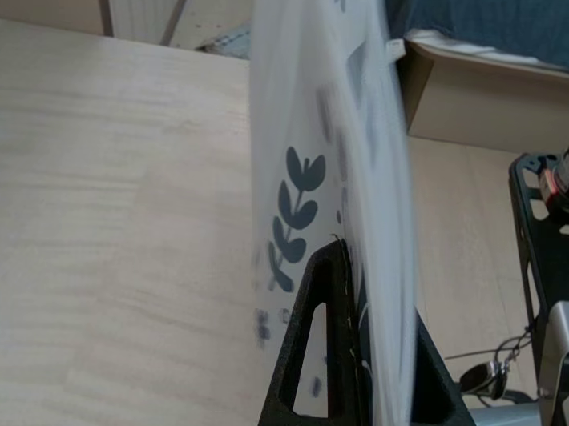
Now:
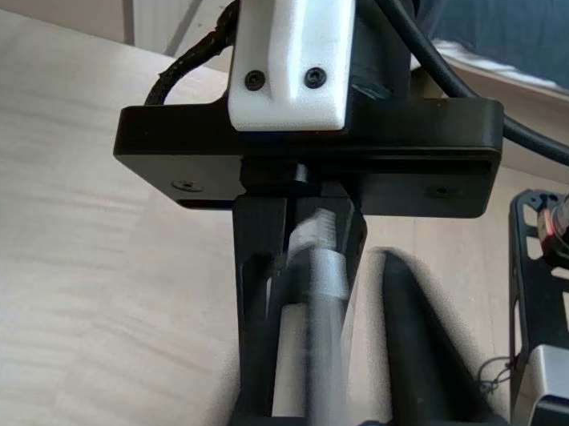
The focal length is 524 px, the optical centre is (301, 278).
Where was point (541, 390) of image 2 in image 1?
[566, 346]
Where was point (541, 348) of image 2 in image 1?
[560, 305]
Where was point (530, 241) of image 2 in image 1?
[534, 203]
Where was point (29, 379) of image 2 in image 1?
[37, 359]
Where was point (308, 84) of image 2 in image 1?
out of view
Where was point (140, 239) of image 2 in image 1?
[139, 215]
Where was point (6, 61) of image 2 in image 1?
out of view
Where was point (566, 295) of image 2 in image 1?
out of view
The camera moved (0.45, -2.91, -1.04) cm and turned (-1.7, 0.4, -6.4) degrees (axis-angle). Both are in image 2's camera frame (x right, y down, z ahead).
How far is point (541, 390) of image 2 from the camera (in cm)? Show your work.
Same point in image 1: (566, 346)
Lens distortion: small
Corrected for the turn = (566, 346) rotated by (1.7, -0.4, 6.4) degrees = (552, 359)
Shift in y = 359 − 390 = -31 px
Pixels from centre = 359 − 278 = 81 px
Depth = (focal length × move down − pixels from centre × move ahead) / shift = (524 × (-2.91) − 81 × (-1.04)) / (-31) = (-1524.84 − (-84.24)) / (-31) = -1440.6 / (-31) = 46.5 cm
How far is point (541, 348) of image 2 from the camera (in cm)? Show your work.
Same point in image 1: (560, 305)
Lens distortion: small
Corrected for the turn = (560, 305) rotated by (1.7, -0.4, 6.4) degrees = (551, 318)
Shift in y = 318 − 348 = -30 px
Pixels from centre = 318 − 278 = 40 px
Depth = (focal length × move down − pixels from centre × move ahead) / shift = (524 × (-2.91) − 40 × (-1.04)) / (-30) = (-1524.84 − (-41.6)) / (-30) = -1483.24 / (-30) = 49.4 cm
